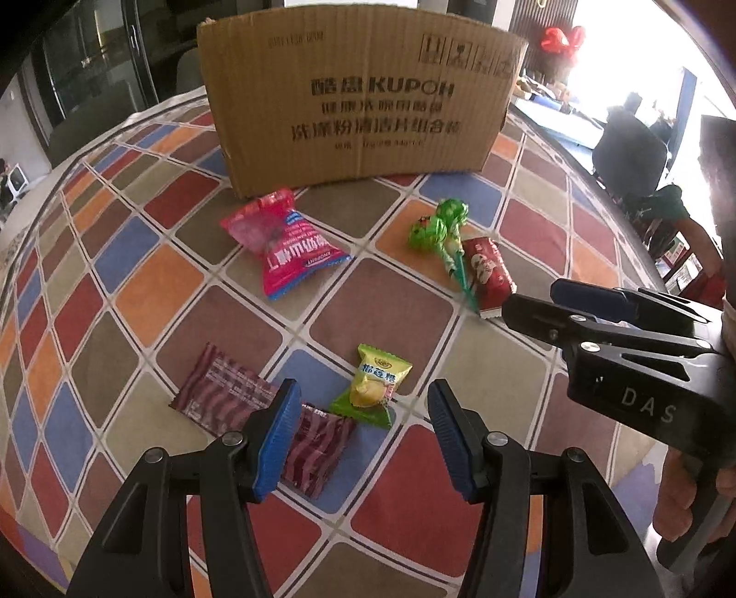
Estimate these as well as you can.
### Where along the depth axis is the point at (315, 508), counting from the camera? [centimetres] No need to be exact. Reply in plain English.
The camera sees the point at (315, 508) at a depth of 11 centimeters.

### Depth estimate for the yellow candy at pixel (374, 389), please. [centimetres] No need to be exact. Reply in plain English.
Seen from the camera, the yellow candy at pixel (374, 389) lies at a depth of 13 centimeters.

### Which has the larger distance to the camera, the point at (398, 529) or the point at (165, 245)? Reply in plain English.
Between the point at (398, 529) and the point at (165, 245), the more distant from the lens is the point at (165, 245).

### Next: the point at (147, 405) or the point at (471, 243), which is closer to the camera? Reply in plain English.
Looking at the point at (147, 405) and the point at (471, 243), what sits nearer the lens is the point at (147, 405).

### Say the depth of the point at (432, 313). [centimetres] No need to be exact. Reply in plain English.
The point at (432, 313) appears at a camera distance of 17 centimeters.

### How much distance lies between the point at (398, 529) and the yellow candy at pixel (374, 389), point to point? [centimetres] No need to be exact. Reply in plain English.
Measured point to point, the point at (398, 529) and the yellow candy at pixel (374, 389) are 8 centimeters apart.

